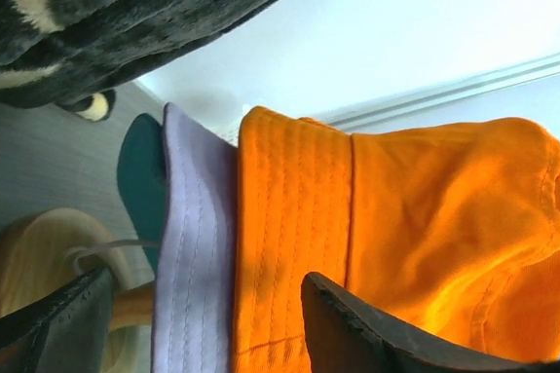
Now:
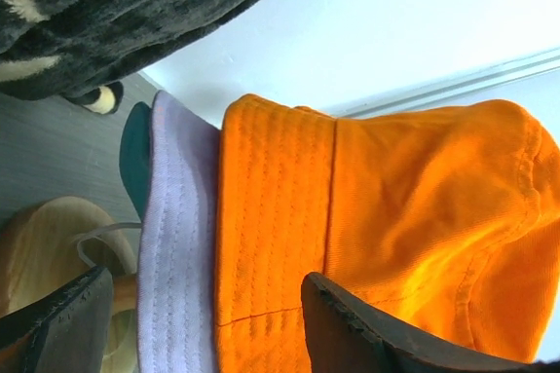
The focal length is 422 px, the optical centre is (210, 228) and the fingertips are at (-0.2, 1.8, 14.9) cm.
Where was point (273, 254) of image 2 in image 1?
[294, 278]
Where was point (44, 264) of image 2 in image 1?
[39, 281]
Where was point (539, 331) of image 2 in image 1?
[555, 352]
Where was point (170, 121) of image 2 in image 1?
[184, 137]
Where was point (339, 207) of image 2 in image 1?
[360, 229]
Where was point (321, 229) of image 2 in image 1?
[343, 251]
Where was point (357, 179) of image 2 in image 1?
[378, 200]
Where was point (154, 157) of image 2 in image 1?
[171, 176]
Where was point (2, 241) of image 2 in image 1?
out of view
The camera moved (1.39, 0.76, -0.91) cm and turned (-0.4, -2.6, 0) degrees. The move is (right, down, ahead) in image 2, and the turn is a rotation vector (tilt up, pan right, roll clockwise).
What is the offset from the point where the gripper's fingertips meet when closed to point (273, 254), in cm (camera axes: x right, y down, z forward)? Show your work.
In image 1: (294, 278)
Lens distortion: small
Corrected for the turn = (294, 278) rotated by (0.4, 2.6, 0) degrees = (314, 276)
Parallax in x = 314 − 273 = 41 px
Pixels from centre = 314 − 210 = 104 px
Depth = (focal length × move right − pixels from centre × move ahead) ÷ parallax = (422 × 1.39 − 104 × (-0.91)) ÷ 41 = (586.58 − (-94.64)) ÷ 41 = 681.22 ÷ 41 = 16.6 cm
Right of the camera = (x − centre x) × depth ÷ focal length = (273 − 210) × 16.6 ÷ 422 = 2.5 cm
Down from the camera = (y − centre y) × depth ÷ focal length = (254 − 228) × 16.6 ÷ 422 = 1.0 cm
From the fingertips = (right, down, depth) − fingertips = (2.5, 1.0, 16.6) − (-0.2, 1.8, 14.9) = (2.7, -0.8, 1.7) cm
Would closing now pinch that exact spot? no
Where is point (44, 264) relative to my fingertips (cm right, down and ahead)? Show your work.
In image 1: (39, 281)
Lens distortion: small
Corrected for the turn = (39, 281) rotated by (0.4, 2.6, 0) degrees = (61, 277)
Parallax in x = 61 − 44 = 17 px
Pixels from centre = 61 − 210 = -149 px
Depth = (focal length × move right − pixels from centre × move ahead) ÷ parallax = (422 × 1.39 − (-149) × (-0.91)) ÷ 17 = (586.58 − 135.59) ÷ 17 = 450.99 ÷ 17 = 26.5 cm
Right of the camera = (x − centre x) × depth ÷ focal length = (44 − 210) × 26.5 ÷ 422 = -10.4 cm
Down from the camera = (y − centre y) × depth ÷ focal length = (264 − 228) × 26.5 ÷ 422 = 2.3 cm
From the fingertips = (right, down, depth) − fingertips = (-10.4, 2.3, 26.5) − (-0.2, 1.8, 14.9) = (-10.2, 0.5, 11.6) cm
Would closing now pinch that exact spot? no
